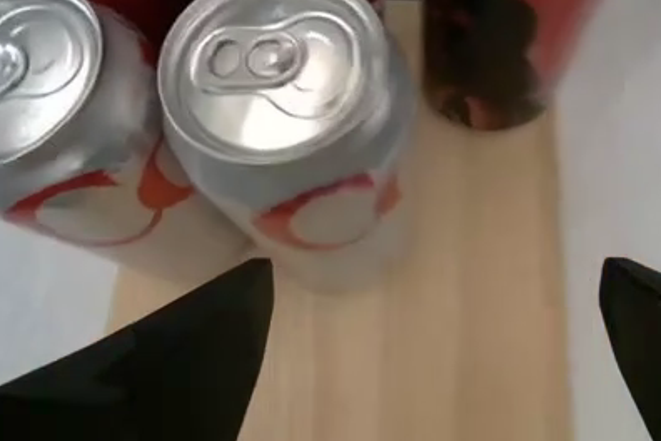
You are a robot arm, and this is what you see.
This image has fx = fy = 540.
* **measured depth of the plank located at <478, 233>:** 23.6 centimeters
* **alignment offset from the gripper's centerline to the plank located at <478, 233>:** right 3.1 centimeters, down 4.4 centimeters
